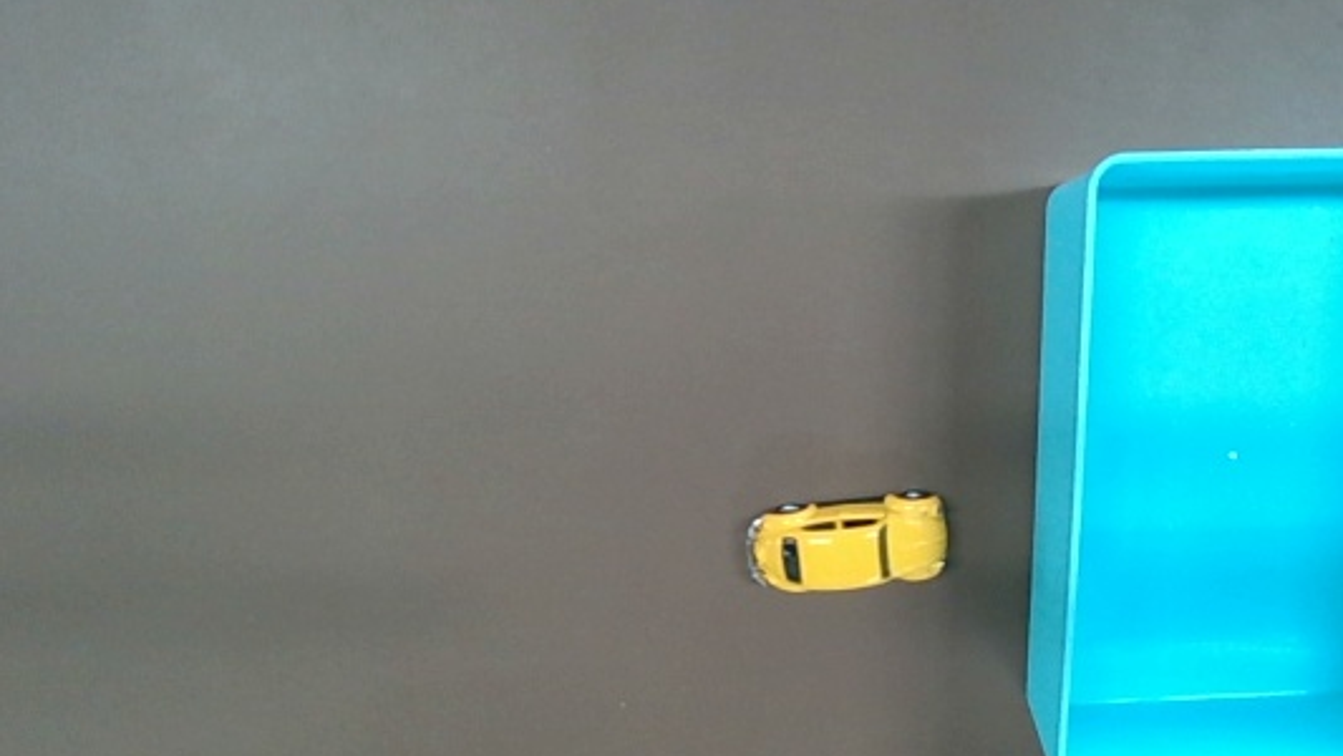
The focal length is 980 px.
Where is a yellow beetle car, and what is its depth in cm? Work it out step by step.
Position in the image: (870, 540)
Edge pixels: (750, 554), (946, 533)
Apparent size = sqrt((946 - 750)**2 + (554 - 533)**2) = 197 px
Physical size ~ 10.7 cm
Distance = focal length * physical size / apparent size = 980 * 10.7 / 197 = 53.2 cm
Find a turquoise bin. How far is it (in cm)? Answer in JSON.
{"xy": [1324, 361], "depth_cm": 53.3}
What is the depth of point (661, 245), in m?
0.503
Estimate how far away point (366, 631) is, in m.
0.553
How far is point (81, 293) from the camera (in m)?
0.498
